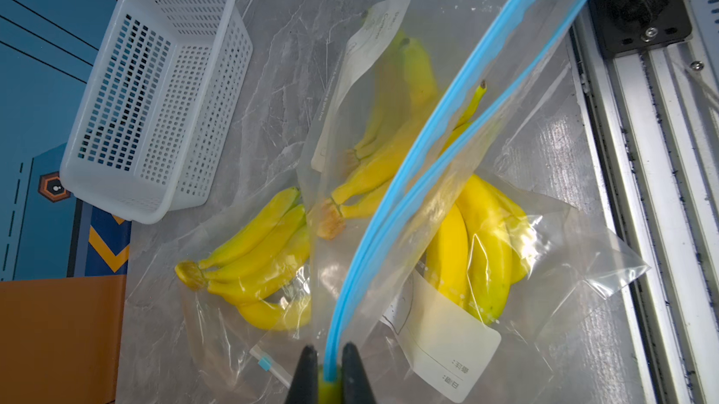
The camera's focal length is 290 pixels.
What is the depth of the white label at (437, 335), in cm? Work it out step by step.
True size: about 7.0 cm
Edge pixels: (413, 369), (459, 307)
Size in pixels = sqrt((459 - 413)^2 + (369 - 307)^2) = 77 px
Depth = focal length * true size / size in pixels = 290 * 7.0 / 77 = 26.4 cm
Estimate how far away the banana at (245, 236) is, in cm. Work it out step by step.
True size: about 15.0 cm
Edge pixels: (212, 266), (299, 191)
Size in pixels = sqrt((299 - 212)^2 + (266 - 191)^2) = 115 px
Depth = focal length * true size / size in pixels = 290 * 15.0 / 115 = 37.8 cm
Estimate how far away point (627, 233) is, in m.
0.296
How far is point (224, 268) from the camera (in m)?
0.393
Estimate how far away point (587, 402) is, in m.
0.280
